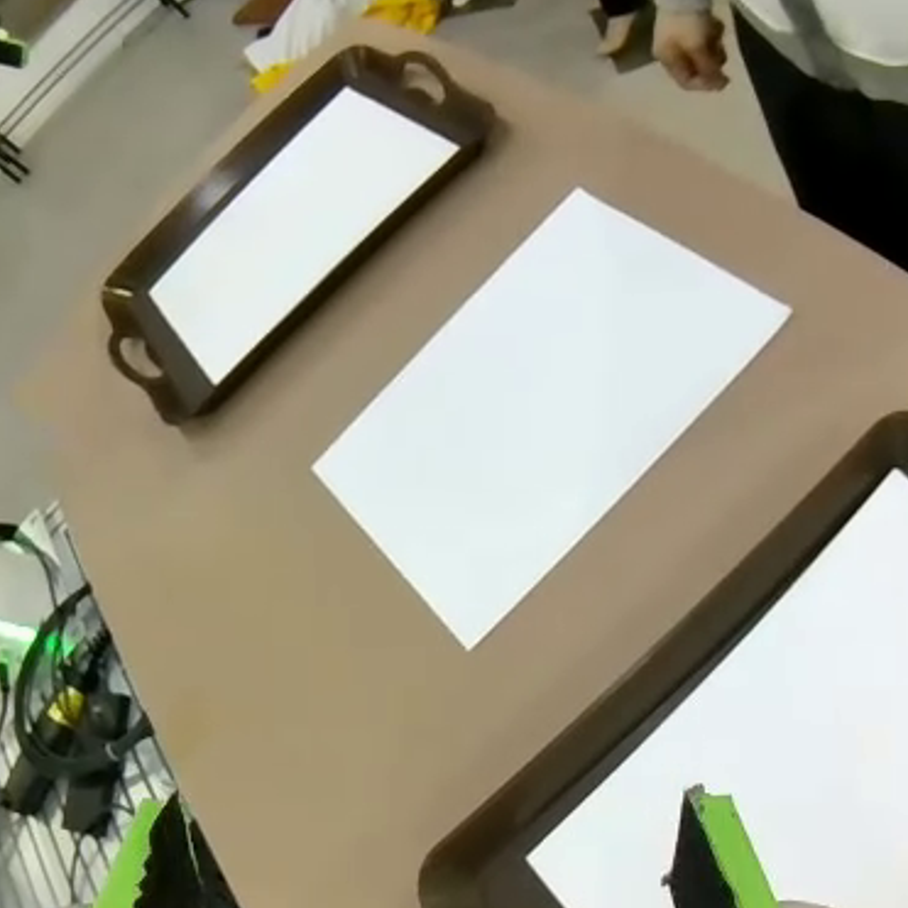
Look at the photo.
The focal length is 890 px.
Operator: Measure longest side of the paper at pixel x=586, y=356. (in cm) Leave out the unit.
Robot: 29.4
